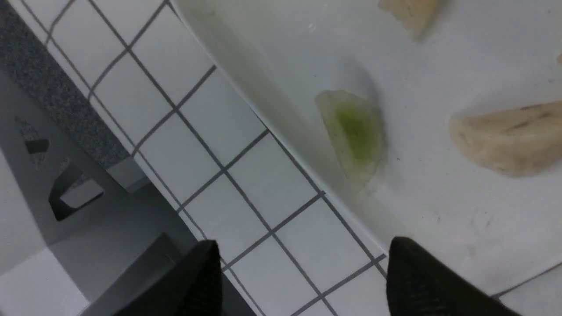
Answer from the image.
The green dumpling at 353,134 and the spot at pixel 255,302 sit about 0.12 m from each other.
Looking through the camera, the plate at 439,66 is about 0.19 m away.
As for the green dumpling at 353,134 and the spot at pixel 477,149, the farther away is the green dumpling at 353,134.
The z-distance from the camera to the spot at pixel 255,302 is 0.25 m.
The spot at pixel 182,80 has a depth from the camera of 0.24 m.
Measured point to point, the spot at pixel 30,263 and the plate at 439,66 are 0.45 m apart.
